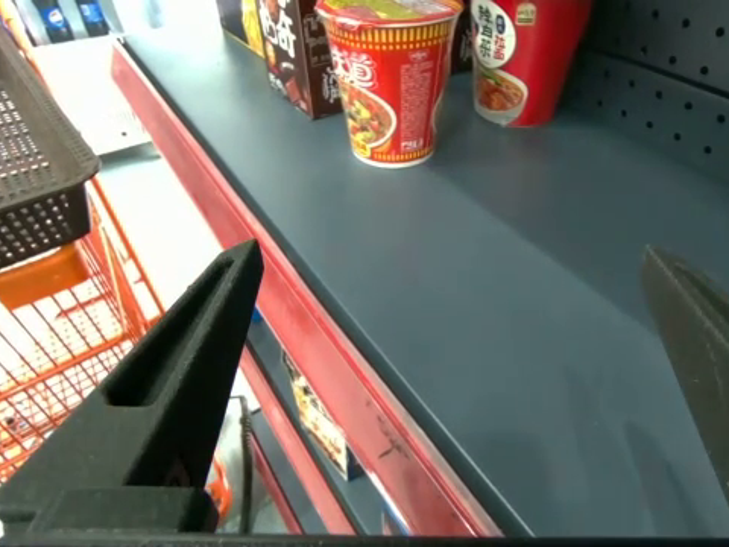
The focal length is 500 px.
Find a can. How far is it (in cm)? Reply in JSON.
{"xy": [527, 32], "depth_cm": 39.2}
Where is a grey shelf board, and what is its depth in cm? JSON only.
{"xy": [467, 256], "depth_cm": 31.6}
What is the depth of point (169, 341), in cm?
8.9
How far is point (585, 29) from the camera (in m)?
0.43
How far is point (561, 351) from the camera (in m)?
0.26
